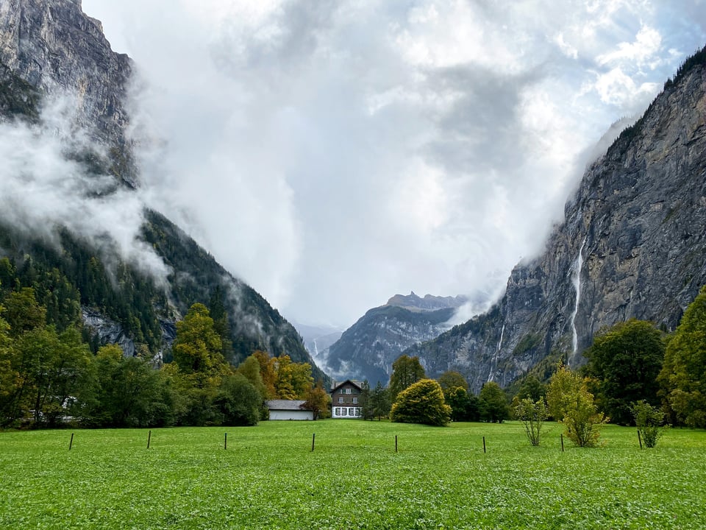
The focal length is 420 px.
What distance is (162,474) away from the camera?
2145 cm

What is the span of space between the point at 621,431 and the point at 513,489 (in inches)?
1615

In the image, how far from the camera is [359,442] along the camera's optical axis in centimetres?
3784

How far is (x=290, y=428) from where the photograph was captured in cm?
6156

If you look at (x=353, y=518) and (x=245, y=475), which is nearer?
(x=353, y=518)

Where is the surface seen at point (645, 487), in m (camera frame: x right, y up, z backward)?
(12.15, -9.25, -17.44)

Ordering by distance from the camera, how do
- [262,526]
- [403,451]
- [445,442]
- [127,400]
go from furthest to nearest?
[127,400]
[445,442]
[403,451]
[262,526]

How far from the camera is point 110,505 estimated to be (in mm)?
15672

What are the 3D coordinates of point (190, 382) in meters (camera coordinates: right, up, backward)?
(-25.21, -18.16, -64.94)

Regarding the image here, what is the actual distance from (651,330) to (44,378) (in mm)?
84972

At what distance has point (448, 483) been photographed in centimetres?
1886

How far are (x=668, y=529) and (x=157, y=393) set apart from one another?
57179 millimetres

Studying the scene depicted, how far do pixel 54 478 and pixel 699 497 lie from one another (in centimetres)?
2794

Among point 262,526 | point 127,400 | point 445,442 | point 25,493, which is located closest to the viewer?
point 262,526

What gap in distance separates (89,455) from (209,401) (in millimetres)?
34791

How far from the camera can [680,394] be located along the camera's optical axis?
152ft

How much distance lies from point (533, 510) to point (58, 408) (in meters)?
57.3

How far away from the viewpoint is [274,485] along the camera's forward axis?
18.9 m

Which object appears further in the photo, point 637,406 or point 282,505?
point 637,406

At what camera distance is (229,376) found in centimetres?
7025

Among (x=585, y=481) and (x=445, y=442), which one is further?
(x=445, y=442)

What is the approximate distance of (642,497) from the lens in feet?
52.3

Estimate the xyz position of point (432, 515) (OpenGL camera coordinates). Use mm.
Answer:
(2709, -8500, -14242)
